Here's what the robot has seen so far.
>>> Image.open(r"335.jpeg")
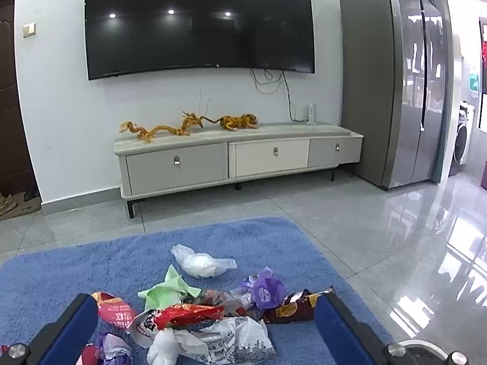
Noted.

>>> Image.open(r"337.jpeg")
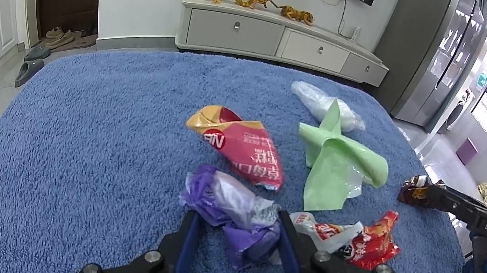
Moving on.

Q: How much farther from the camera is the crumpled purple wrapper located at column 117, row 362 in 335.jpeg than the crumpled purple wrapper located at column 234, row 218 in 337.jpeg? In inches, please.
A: 4.3
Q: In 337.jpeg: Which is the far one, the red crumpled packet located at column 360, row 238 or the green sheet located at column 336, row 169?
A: green sheet
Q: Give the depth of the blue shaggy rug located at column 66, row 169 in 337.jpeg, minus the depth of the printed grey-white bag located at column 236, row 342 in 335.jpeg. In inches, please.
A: -4.6
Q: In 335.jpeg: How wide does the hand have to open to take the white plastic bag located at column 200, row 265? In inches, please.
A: 1.4
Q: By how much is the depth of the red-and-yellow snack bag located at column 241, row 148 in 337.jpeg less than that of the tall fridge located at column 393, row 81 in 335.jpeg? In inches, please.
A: 46.2
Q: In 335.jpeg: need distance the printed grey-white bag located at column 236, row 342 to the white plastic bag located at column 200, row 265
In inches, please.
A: 5.3
